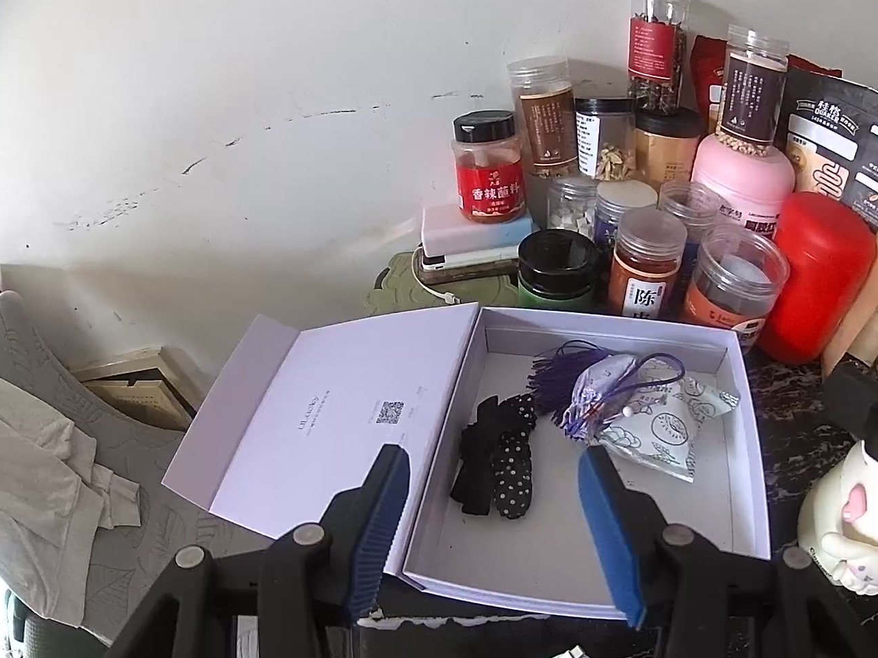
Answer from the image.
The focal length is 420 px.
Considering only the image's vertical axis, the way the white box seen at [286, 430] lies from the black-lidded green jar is down.
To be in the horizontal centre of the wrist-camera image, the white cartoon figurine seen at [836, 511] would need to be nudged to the left.
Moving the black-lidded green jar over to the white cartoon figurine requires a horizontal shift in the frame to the right.
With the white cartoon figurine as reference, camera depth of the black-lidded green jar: farther.
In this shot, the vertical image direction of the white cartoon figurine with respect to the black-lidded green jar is down.
